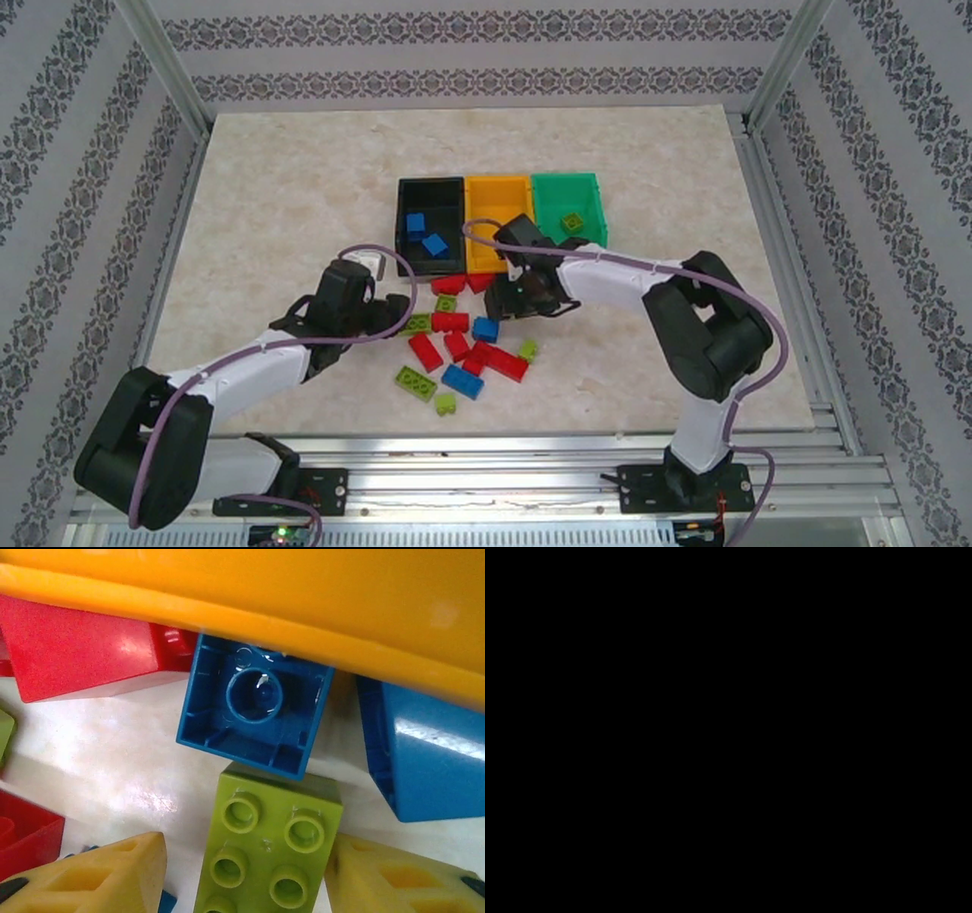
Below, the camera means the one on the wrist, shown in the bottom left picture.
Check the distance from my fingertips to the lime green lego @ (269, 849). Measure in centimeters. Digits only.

2.1

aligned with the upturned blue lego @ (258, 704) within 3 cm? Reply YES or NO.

NO.

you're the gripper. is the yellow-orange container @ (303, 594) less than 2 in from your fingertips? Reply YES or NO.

NO.

